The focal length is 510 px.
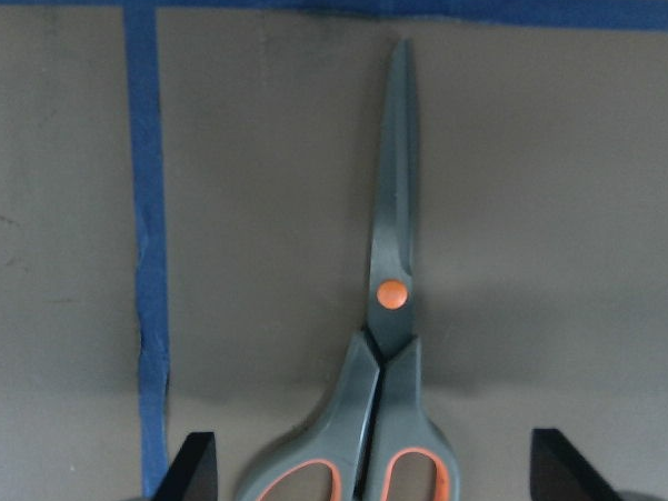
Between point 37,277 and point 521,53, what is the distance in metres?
0.178

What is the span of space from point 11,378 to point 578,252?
0.205m

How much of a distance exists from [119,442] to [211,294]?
6.7cm

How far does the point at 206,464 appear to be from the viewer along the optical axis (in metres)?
0.126

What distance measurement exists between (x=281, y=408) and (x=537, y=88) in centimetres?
14.1

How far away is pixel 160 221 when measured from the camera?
173 millimetres

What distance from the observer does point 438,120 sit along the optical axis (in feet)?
0.556

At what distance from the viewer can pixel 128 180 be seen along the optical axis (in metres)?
0.170

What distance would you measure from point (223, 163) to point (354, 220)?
0.155 ft

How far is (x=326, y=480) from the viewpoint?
18.9 centimetres

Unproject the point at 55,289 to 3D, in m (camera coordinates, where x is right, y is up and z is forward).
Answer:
(-0.096, -0.013, 0.176)

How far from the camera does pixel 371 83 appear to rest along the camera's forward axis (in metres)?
0.167

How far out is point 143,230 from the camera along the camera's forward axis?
0.173 metres

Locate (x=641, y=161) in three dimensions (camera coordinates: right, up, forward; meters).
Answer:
(0.104, 0.030, 0.174)

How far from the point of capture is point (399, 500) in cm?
19.0

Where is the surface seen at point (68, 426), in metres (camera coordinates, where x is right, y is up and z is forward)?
(-0.097, -0.064, 0.185)

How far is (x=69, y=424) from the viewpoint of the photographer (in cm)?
18.5

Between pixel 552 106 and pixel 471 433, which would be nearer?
pixel 552 106

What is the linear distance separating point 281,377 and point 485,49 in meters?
0.130
